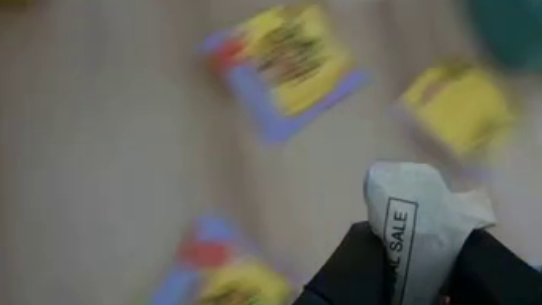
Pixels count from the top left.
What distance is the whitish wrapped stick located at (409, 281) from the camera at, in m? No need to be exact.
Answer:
0.09 m
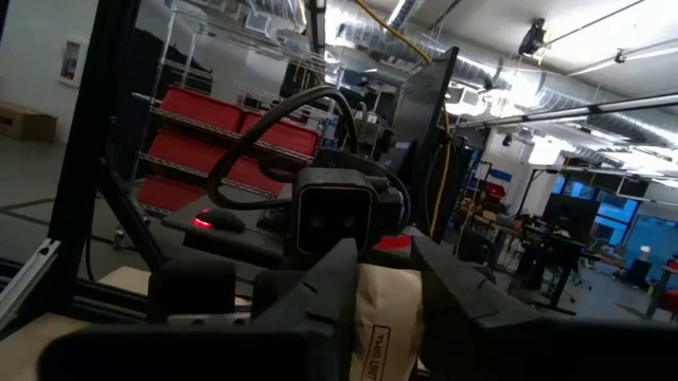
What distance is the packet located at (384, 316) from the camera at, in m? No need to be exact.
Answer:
0.08 m
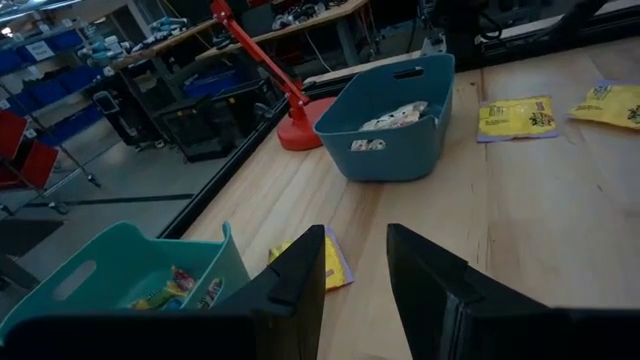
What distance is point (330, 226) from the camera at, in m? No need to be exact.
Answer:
0.36 m
